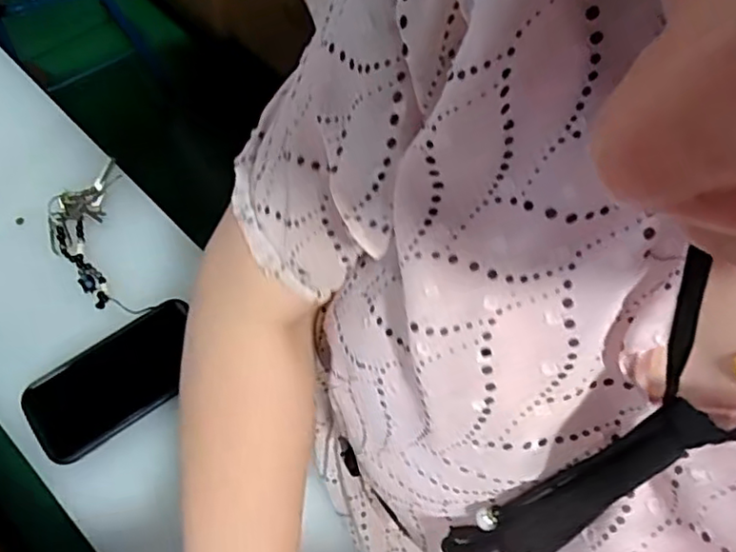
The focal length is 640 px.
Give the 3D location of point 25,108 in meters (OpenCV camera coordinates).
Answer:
(-0.371, -0.182, 0.668)

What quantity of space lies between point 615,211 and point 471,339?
62 millimetres

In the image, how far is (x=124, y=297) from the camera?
583 mm

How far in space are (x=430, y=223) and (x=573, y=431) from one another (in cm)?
9.7

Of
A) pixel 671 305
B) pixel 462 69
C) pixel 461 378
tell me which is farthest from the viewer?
pixel 461 378

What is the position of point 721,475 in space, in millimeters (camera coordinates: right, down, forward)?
(115, 65, 219)

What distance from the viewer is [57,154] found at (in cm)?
65.1

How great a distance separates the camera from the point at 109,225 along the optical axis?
624mm

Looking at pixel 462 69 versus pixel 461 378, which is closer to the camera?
pixel 462 69

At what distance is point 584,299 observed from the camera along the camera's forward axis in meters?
0.212

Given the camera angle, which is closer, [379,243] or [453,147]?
[453,147]

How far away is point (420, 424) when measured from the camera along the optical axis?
261 mm

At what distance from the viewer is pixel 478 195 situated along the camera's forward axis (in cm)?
21.6

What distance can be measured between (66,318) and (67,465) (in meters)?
0.135

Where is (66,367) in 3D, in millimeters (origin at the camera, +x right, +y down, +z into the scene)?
(-269, 82, 553)

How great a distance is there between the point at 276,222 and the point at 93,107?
1.378 meters

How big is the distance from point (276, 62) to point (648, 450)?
57.85 inches

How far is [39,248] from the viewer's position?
610 mm

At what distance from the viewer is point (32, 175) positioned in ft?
2.108

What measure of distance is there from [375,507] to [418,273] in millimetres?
243

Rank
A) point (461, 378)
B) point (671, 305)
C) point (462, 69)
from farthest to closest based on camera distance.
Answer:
point (461, 378) → point (671, 305) → point (462, 69)

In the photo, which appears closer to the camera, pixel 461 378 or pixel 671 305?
pixel 671 305

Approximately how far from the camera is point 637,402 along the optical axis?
9.43 inches
